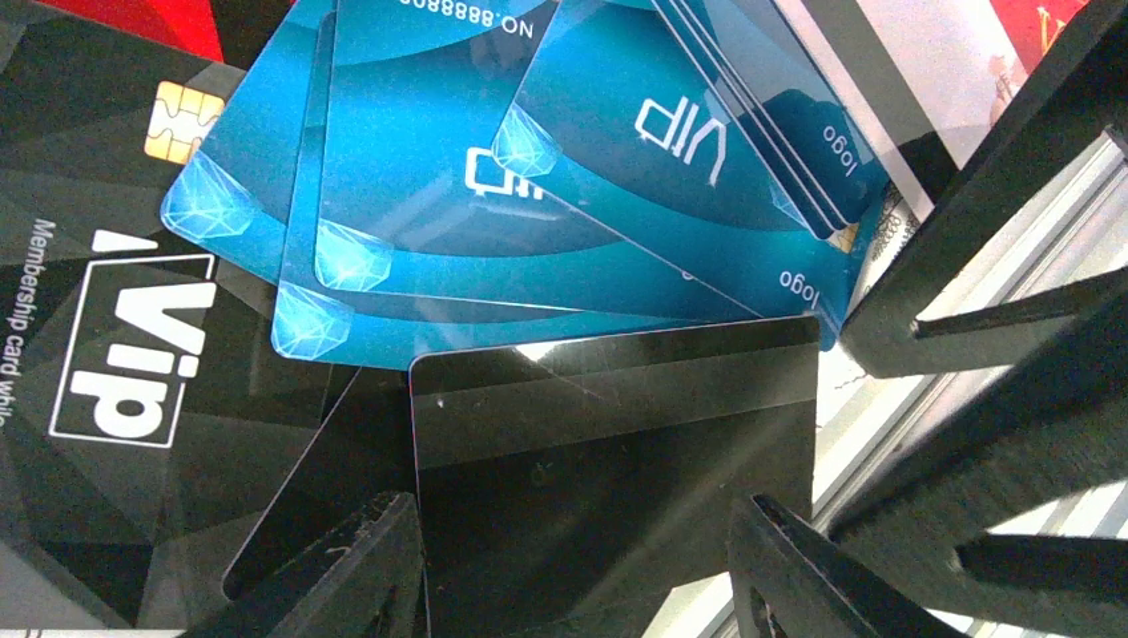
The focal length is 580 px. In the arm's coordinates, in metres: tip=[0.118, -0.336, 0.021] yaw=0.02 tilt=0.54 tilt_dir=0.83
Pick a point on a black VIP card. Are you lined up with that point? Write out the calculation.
Black VIP card: at (597, 439)
Where the gripper would land: (555, 503)
Error right in the picture ≈ 0.008 m
Error up in the picture ≈ 0.011 m
Picture right, in the arm's axes = (cos(yaw), sin(yaw)) = (cos(0.02), sin(0.02)) = (1.000, 0.020)
Picture up, in the arm's axes = (-sin(yaw), cos(yaw)) = (-0.020, 1.000)
Move = error right * picture right + error up * picture up = 0.008 * (1.000, 0.020) + 0.011 * (-0.020, 1.000) = (0.008, 0.011) m
Goal = tip + move = (0.118, -0.336) + (0.008, 0.011) = (0.126, -0.325) m
Distance to move = sqrt(0.008^2 + 0.011^2) = 0.014 m
Lined up (within 0.02 m)? 0.014 < 0.02, so yes
